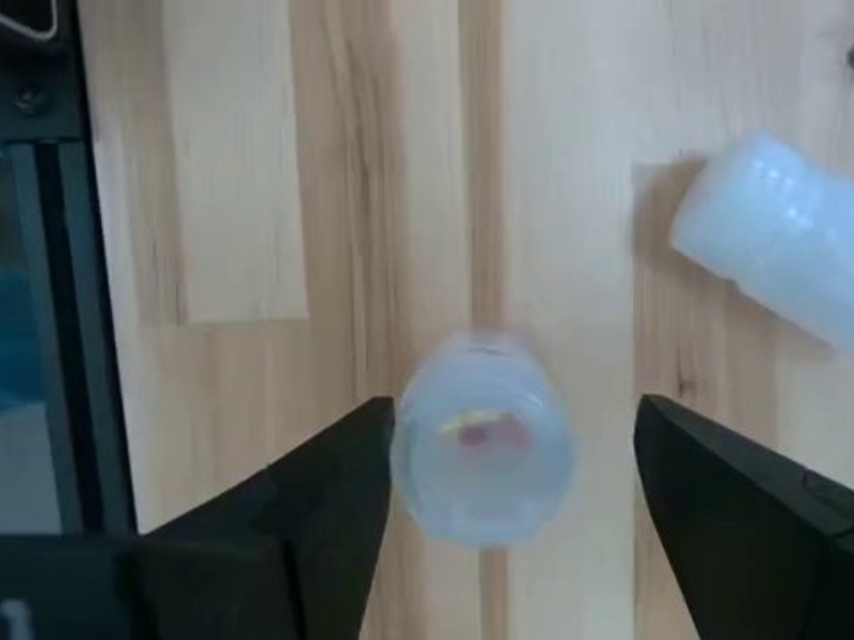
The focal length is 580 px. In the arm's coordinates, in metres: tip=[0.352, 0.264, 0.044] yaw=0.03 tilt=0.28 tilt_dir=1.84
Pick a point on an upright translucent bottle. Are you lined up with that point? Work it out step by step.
Upright translucent bottle: pixel (484, 461)
Going straight down, the gripper lands at: (518, 421)
Offset right in the image ≈ -0.006 m
Offset up in the image ≈ -0.005 m
Image right, in the arm's axes = (cos(yaw), sin(yaw)) = (cos(0.03), sin(0.03)) = (1.000, 0.030)
Image up, in the arm's axes = (-sin(yaw), cos(yaw)) = (-0.030, 1.000)
Move = offset right · image right + offset up · image up = -0.006 · (1.000, 0.030) + (-0.005) · (-0.030, 1.000) = (-0.006, -0.005) m
Target = tip + move = (0.352, 0.264) + (-0.006, -0.005) = (0.346, 0.259) m
Length of the move = √((-0.006)² + (-0.005)²) = 0.008 m
Lined up (within 0.02 m)? 0.008 < 0.02, so yes
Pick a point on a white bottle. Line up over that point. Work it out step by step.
White bottle: pixel (831, 251)
Going straight down, the gripper lands at: (518, 421)
Offset right in the image ≈ 0.067 m
Offset up in the image ≈ 0.033 m
Image right, in the arm's axes = (cos(yaw), sin(yaw)) = (cos(0.03), sin(0.03)) = (1.000, 0.030)
Image up, in the arm's axes = (-sin(yaw), cos(yaw)) = (-0.030, 1.000)
Move = offset right · image right + offset up · image up = 0.067 · (1.000, 0.030) + 0.033 · (-0.030, 1.000) = (0.066, 0.035) m
Target = tip + move = (0.352, 0.264) + (0.066, 0.035) = (0.418, 0.299) m
Length of the move = √(0.066² + 0.035²) = 0.075 m
Lined up already (within 0.02 m)? 0.075 ≥ 0.02, so no
